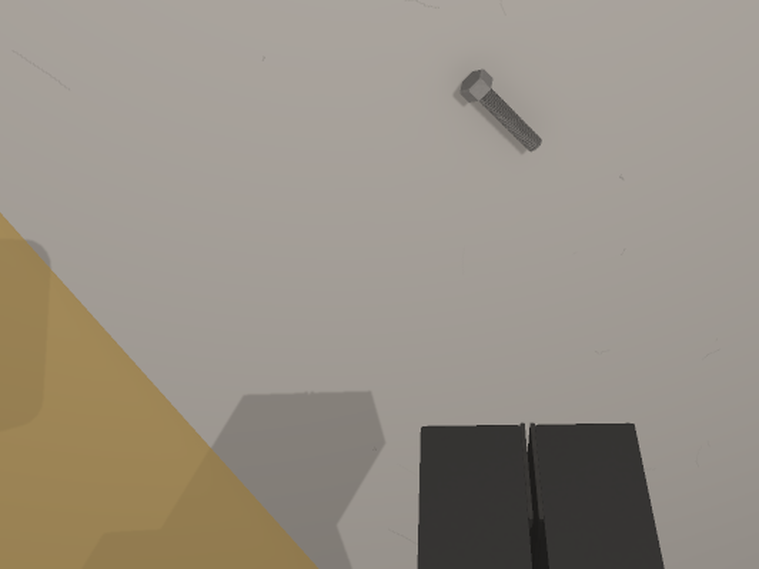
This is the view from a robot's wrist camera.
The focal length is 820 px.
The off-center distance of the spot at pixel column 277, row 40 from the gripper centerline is 1.8in left.
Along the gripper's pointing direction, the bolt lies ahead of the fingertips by 3.3in.
